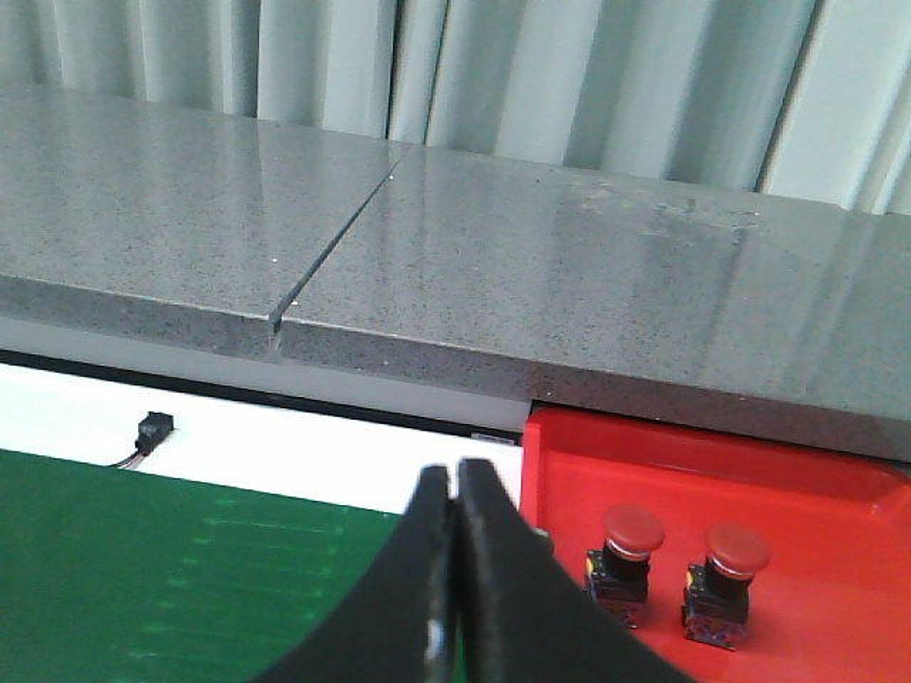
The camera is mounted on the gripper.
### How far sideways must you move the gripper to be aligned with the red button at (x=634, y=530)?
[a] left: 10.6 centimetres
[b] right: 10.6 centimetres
b

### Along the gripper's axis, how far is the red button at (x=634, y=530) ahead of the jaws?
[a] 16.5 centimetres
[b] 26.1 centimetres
b

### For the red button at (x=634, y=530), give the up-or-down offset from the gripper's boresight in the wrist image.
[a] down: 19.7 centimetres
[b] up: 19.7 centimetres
a

